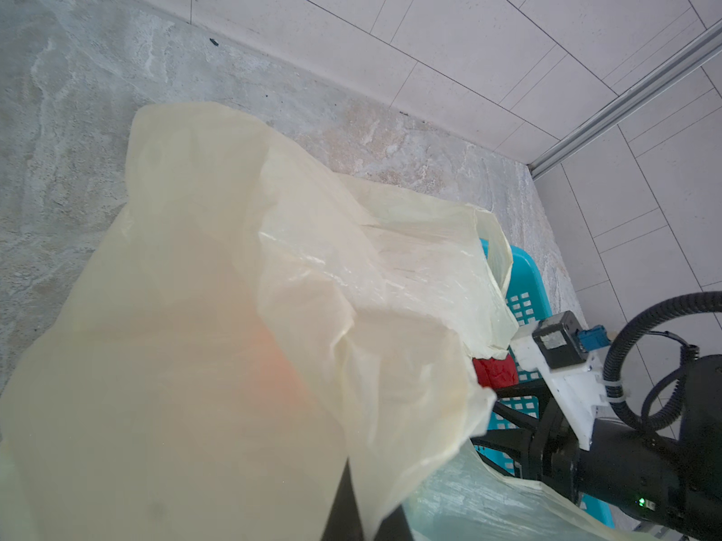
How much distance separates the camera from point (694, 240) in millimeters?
580
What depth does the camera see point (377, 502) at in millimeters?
65
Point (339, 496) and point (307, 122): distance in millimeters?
435
